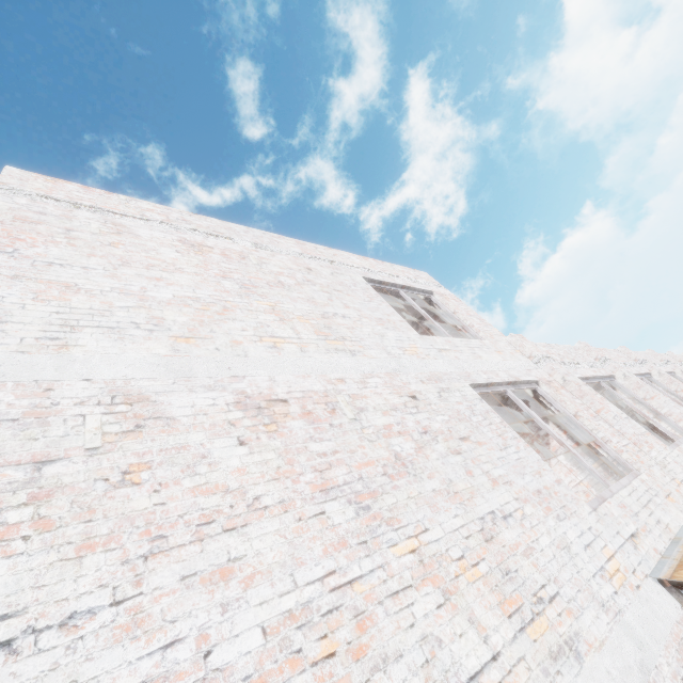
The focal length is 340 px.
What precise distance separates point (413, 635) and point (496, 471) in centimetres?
226

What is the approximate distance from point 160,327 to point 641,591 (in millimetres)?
5539

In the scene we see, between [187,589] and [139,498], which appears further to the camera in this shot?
[139,498]

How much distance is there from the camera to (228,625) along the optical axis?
6.12 ft

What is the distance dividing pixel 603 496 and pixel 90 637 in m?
5.77

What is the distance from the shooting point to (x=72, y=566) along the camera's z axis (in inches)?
70.7

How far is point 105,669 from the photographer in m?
1.56

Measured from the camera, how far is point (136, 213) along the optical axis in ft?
18.2

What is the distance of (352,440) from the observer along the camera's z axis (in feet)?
11.2

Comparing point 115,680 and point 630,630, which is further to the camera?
point 630,630

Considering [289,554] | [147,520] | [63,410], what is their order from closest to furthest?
[147,520] < [289,554] < [63,410]

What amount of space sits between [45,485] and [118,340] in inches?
58.0

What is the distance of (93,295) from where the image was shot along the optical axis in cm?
355

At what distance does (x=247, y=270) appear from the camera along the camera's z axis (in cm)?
555

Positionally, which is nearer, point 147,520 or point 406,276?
point 147,520

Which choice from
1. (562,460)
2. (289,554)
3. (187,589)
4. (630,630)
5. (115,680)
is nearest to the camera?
(115,680)

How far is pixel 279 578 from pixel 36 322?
292 centimetres

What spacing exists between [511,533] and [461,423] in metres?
1.44

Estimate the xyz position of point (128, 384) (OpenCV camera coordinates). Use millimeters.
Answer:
(-1775, 360, 2848)

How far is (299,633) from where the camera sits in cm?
197

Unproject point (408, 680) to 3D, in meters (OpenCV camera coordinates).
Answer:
(0.39, 1.98, 2.00)

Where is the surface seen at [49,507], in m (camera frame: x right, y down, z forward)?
(-1.67, 0.95, 1.96)

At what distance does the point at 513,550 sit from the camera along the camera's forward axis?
10.3 ft
